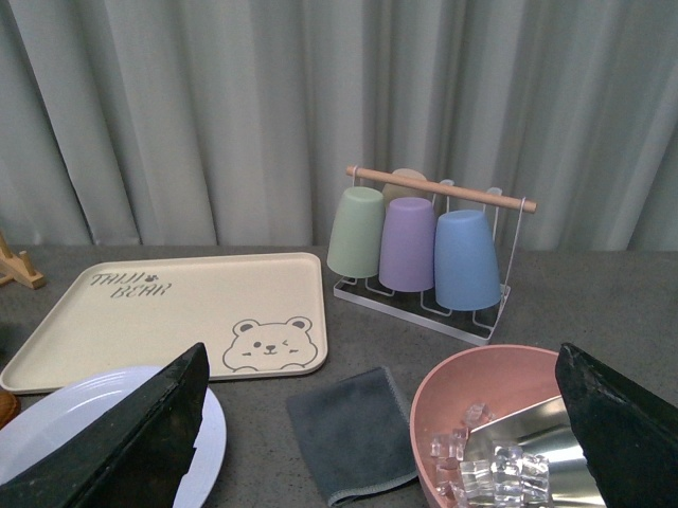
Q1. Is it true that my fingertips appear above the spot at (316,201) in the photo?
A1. no

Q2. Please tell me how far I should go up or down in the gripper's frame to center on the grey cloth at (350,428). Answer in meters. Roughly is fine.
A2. down by 0.29 meters

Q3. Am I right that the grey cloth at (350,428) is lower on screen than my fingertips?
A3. yes

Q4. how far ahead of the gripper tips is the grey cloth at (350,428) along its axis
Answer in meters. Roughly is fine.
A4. around 0.21 meters

